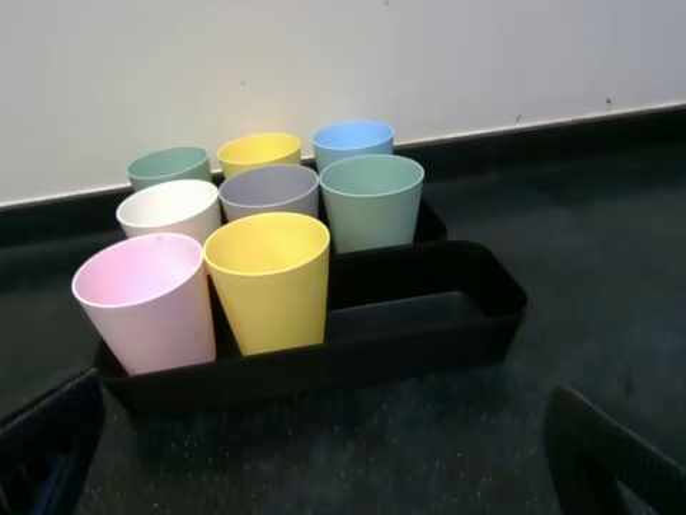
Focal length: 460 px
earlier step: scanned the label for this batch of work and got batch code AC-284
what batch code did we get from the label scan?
the batch code was AC-284.
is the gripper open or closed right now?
it's open
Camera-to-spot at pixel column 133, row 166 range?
17.5 inches
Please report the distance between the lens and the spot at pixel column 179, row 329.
10.1 inches
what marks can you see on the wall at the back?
there are a few small dark specks scattered on it.
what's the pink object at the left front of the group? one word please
cup
